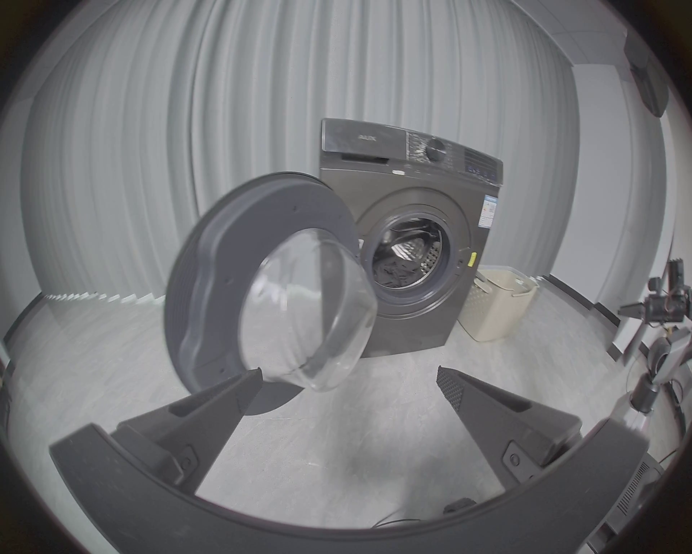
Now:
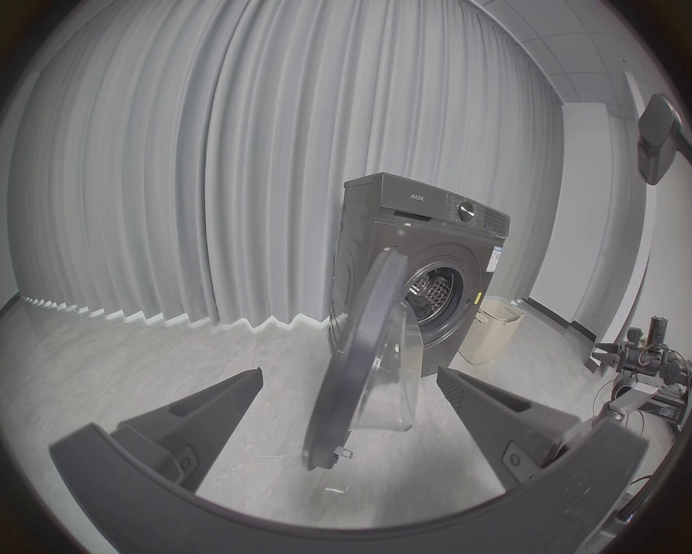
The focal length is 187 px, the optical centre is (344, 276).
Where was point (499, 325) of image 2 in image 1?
[506, 296]
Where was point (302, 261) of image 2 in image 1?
hidden
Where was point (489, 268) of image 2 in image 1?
[482, 223]
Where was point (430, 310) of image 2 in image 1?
[418, 275]
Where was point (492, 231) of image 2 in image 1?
[478, 175]
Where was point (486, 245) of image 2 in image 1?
[473, 193]
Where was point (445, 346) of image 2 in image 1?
[437, 316]
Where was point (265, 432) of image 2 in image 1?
hidden
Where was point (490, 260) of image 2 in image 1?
[482, 213]
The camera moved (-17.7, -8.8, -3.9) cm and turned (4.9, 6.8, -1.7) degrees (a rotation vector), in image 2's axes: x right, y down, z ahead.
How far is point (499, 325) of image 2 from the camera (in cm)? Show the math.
In image 1: (506, 296)
Lens distortion: too large to triangulate
Depth by eye ≈ 82.1 cm
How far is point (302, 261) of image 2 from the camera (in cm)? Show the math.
In image 1: hidden, so can't triangulate
Depth by eye ≈ 101.3 cm
